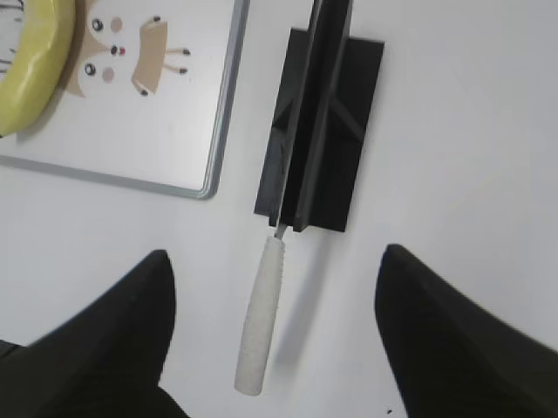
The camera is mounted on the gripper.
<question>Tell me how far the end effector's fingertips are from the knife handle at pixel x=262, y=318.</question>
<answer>Looks like 100mm.</answer>
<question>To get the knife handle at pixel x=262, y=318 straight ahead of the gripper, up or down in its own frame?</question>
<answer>It's down.</answer>
